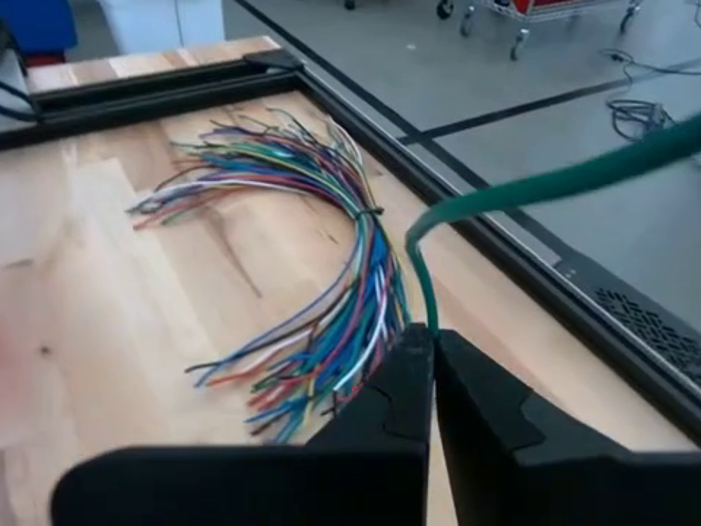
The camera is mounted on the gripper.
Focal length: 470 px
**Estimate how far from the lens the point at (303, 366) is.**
12.1 inches

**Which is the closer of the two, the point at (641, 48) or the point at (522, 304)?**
The point at (522, 304)

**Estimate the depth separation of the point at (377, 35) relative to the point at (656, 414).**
99.9 inches

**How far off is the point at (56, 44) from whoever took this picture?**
64.1 inches

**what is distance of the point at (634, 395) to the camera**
12.0 inches

